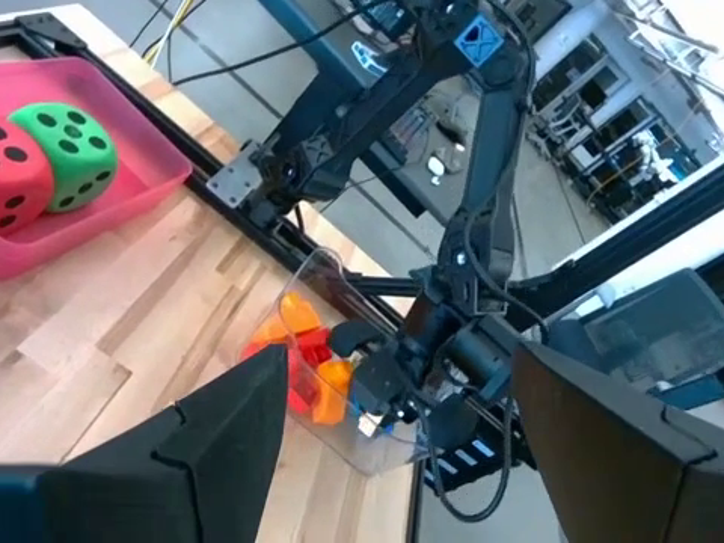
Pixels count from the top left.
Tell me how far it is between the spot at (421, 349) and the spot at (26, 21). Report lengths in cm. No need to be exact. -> I get 63 cm.
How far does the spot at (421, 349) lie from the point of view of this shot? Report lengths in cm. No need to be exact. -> Its depth is about 50 cm.
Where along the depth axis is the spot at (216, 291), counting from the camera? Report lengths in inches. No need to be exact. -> Roughly 23 in.
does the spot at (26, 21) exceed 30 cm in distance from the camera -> yes
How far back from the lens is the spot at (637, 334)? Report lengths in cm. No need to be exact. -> 238 cm.
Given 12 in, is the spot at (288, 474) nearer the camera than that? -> no
